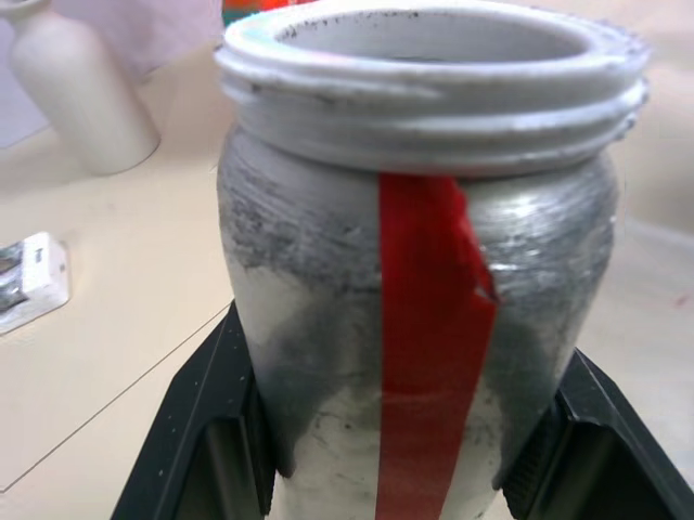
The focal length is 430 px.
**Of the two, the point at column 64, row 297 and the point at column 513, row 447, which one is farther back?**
the point at column 64, row 297

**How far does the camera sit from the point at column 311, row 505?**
2.8 inches

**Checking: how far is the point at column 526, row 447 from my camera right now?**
2.5 inches

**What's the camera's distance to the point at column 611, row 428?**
2.3 inches

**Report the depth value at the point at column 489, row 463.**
2.4 inches

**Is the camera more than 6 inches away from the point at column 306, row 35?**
no

